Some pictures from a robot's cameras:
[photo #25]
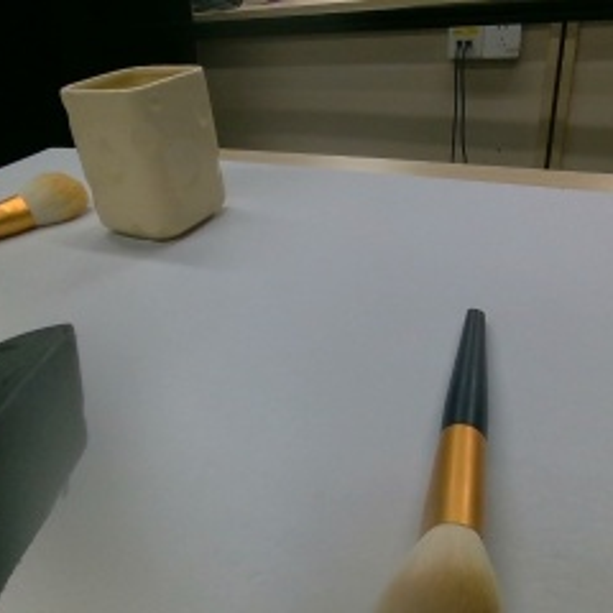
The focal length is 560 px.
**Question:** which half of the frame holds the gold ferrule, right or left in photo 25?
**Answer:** right

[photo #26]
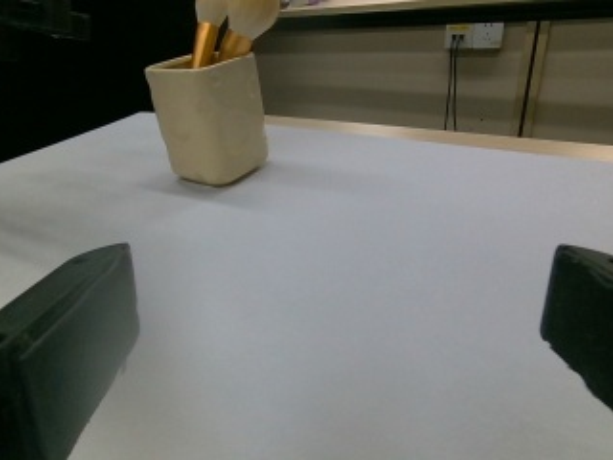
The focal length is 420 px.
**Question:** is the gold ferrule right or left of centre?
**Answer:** left

